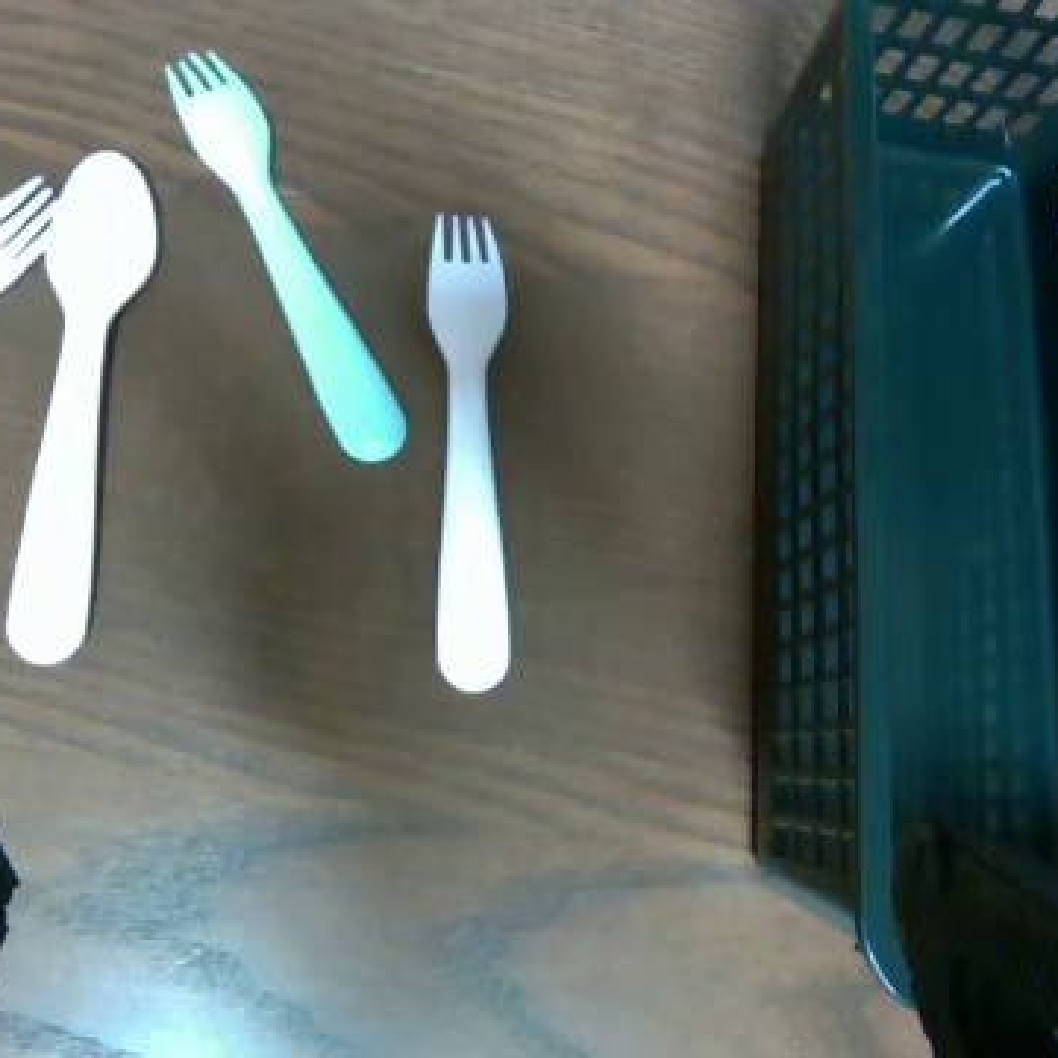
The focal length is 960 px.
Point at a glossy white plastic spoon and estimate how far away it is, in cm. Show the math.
Position in the image: (101, 245)
Opposite edges: (27, 659), (119, 153)
Span in pixels = sqrt((119 - 27)^2 + (659 - 153)^2) = 514 px
Physical span: about 16.6 cm
Depth = focal length * physical span / span in pixels = 960 * 16.6 / 514 = 31.0 cm
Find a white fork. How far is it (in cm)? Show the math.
Position in the image: (468, 295)
Opposite edges: (466, 218), (470, 691)
Span in pixels = sqrt((470 - 466)^2 + (691 - 218)^2) = 473 px
Physical span: about 15.8 cm
Depth = focal length * physical span / span in pixels = 960 * 15.8 / 473 = 32.1 cm
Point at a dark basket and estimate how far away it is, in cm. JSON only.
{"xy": [1056, 648], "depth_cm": 31.0}
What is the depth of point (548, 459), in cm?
30.8
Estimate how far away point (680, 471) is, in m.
0.313
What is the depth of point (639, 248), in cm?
33.1
